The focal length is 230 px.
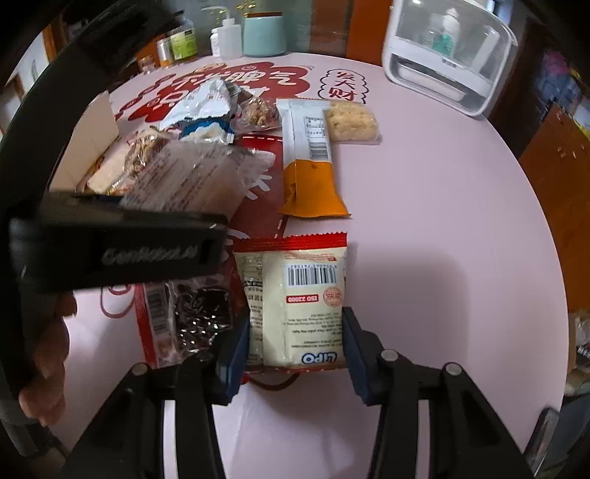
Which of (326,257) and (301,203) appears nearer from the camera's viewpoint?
(326,257)

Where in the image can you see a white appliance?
[447,55]

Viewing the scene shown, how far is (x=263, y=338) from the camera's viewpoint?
0.345 feet

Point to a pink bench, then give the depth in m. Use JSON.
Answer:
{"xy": [423, 206], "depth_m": 0.185}

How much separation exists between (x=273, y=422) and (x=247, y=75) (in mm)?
500

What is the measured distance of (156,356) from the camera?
0.12m

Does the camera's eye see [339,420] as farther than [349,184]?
No

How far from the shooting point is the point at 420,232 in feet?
0.56

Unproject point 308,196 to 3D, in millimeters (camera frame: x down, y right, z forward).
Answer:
(-42, 9, 162)

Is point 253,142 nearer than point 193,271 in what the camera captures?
No

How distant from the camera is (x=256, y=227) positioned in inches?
6.59

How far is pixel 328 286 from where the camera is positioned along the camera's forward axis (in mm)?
115

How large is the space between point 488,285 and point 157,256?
24.0 cm

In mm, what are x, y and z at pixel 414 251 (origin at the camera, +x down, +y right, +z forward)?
(-2, 94, 162)

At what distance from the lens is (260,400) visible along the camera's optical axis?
0.372 feet

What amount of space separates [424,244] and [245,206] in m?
0.15

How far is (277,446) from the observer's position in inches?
3.91

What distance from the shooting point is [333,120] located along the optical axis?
19.9cm

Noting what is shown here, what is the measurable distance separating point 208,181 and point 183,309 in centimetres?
8.8

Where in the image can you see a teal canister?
(264, 35)
